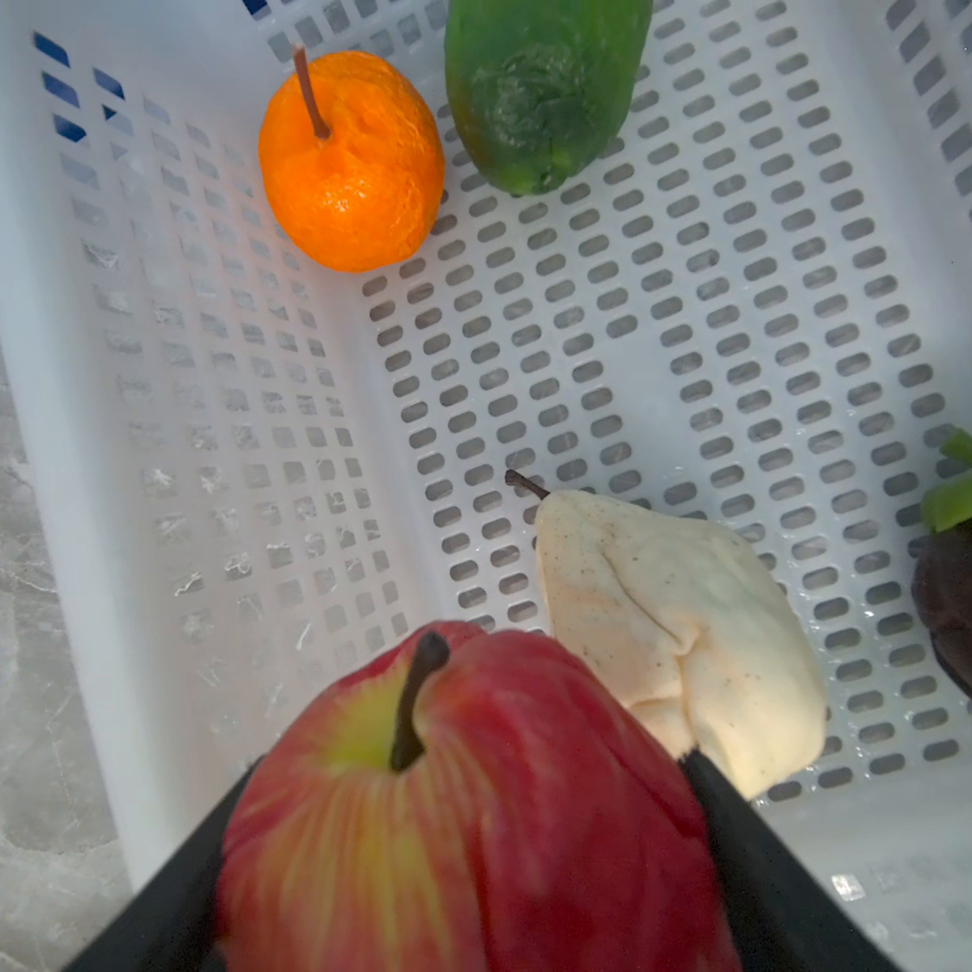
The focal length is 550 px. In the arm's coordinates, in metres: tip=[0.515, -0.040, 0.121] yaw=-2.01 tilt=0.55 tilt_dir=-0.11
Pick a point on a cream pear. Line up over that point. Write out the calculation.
Cream pear: pixel (674, 630)
Going straight down, the gripper lands at: (533, 639)
Error right in the picture ~ 0.038 m
Error up in the picture ~ 0.017 m
Picture right, in the arm's axes = (cos(yaw), sin(yaw)) = (cos(-2.01), sin(-2.01)) = (-0.425, -0.905)
Picture up, in the arm's axes = (-sin(yaw), cos(yaw)) = (0.905, -0.425)
Move = error right * picture right + error up * picture up = 0.038 * (-0.425, -0.905) + 0.017 * (0.905, -0.425) = (-0.001, -0.042) m
Goal = tip + move = (0.515, -0.040) + (-0.001, -0.042) = (0.514, -0.082) m
Length of the move = sqrt((-0.001)**2 + (-0.042)**2) = 0.042 m
Lined up to begin with (within 0.02 m)? 0.042 >= 0.02, so no
